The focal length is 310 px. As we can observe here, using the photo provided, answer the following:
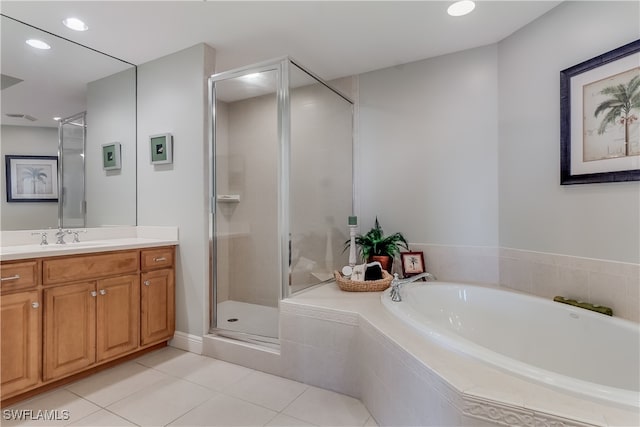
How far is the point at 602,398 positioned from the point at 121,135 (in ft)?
10.7

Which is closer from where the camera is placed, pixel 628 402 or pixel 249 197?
pixel 628 402

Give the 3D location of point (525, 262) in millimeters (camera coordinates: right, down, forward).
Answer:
(1451, 346, 2174)

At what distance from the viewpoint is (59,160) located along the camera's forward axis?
7.37ft

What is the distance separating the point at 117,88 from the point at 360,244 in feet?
8.06

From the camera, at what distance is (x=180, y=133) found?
8.11 feet

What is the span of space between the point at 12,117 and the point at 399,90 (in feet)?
9.36

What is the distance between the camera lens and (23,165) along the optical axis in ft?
6.72

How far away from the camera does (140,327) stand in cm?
224

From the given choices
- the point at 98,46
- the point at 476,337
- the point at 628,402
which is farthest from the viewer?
the point at 98,46

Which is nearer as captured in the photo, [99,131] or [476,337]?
[476,337]

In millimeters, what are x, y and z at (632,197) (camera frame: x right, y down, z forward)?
(1609, -82, 1586)

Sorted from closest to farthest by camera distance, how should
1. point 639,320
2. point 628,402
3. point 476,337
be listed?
1. point 628,402
2. point 639,320
3. point 476,337

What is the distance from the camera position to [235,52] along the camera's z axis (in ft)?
8.31

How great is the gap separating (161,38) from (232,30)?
547 mm

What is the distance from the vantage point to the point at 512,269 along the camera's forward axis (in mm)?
2271

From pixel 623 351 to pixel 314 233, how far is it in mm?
1886

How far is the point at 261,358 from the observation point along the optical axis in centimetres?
210

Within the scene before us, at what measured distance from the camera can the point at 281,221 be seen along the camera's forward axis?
7.16 feet

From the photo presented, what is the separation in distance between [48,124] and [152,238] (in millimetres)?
1068

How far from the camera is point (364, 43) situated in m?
2.38

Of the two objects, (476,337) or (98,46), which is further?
(98,46)

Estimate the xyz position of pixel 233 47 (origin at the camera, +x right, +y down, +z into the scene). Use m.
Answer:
(-0.69, -1.32, 2.45)
